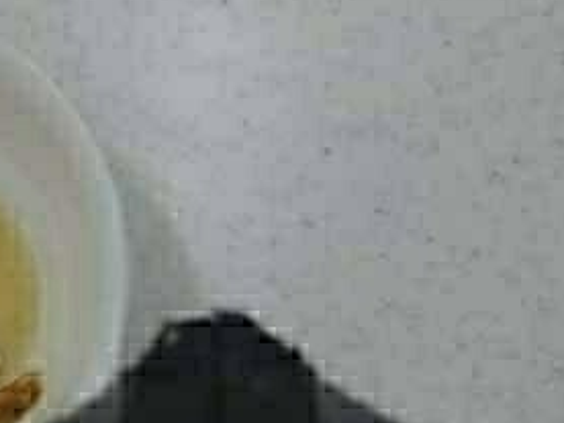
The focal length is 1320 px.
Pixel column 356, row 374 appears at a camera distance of 347 millimeters.
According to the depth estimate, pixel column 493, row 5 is 362 millimeters from the camera.
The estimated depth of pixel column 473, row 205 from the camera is 352 millimeters.
